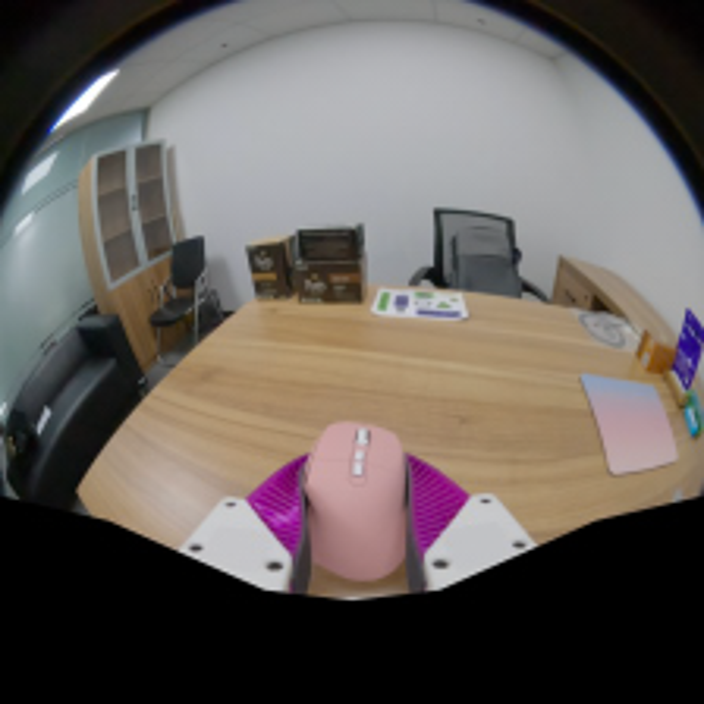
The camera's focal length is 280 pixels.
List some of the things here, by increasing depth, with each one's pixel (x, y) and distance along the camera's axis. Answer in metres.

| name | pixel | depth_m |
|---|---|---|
| brown cardboard box | [312, 281] | 0.590 |
| white printed paper | [388, 303] | 0.598 |
| brown cardboard box | [268, 259] | 0.602 |
| black chair | [473, 249] | 1.079 |
| black chair | [187, 268] | 1.809 |

